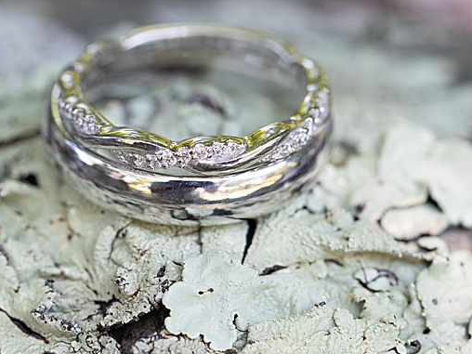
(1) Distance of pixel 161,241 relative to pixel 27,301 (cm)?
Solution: I get 1.0 centimeters.
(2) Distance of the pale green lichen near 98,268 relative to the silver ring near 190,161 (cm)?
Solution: I get 1.0 centimeters.
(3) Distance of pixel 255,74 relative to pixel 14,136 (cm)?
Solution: I get 2.3 centimeters.
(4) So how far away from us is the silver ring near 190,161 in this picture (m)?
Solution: Looks like 0.079 meters.
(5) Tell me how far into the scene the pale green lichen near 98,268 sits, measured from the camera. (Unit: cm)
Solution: That's 8.0 centimeters.
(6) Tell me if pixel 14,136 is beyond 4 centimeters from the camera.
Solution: Yes.
